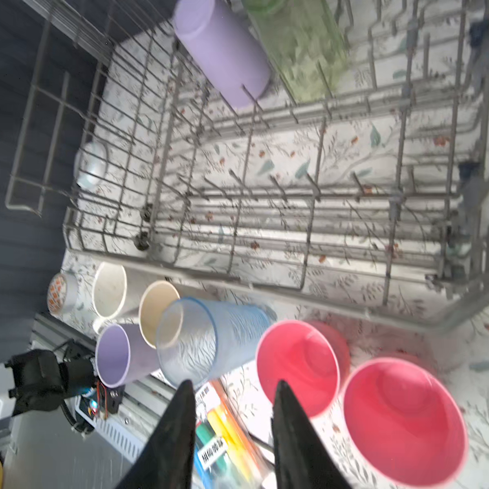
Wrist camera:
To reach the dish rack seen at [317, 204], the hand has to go right.
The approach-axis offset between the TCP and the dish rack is 28.7 centimetres.
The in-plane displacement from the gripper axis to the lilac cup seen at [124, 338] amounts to 15.8 centimetres left and 22.0 centimetres down.
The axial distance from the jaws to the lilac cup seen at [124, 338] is 24.0 centimetres.
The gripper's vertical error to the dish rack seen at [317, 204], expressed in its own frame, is 4.2 centimetres down.
